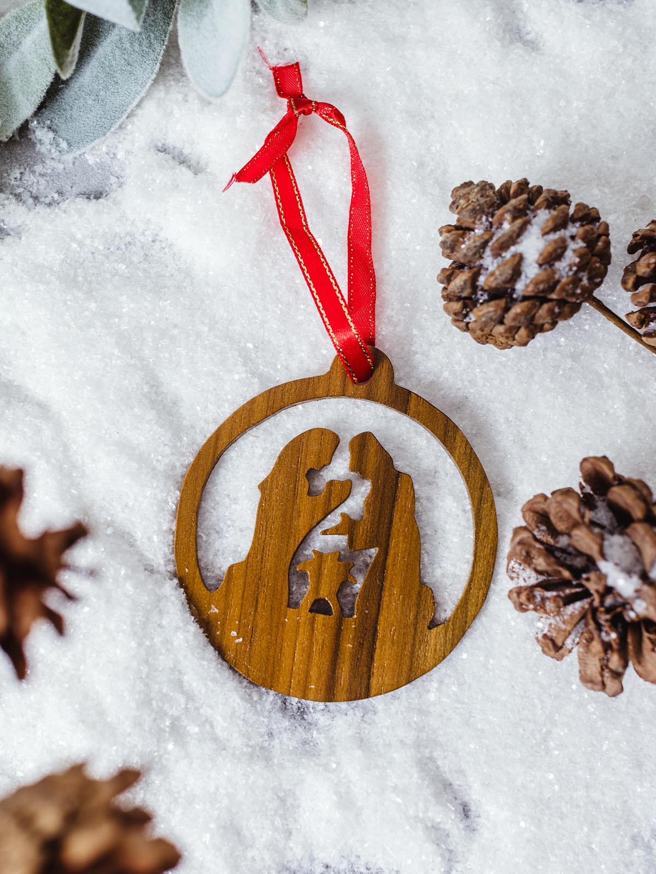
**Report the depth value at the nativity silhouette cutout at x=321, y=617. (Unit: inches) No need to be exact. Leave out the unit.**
11

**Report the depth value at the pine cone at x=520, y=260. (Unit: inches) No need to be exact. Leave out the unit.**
10

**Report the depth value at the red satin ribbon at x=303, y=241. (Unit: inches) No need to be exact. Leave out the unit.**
11

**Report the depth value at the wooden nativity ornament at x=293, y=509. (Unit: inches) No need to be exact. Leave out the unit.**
11

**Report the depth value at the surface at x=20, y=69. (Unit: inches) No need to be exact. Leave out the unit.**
11

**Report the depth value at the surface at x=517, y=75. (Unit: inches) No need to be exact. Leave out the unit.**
11

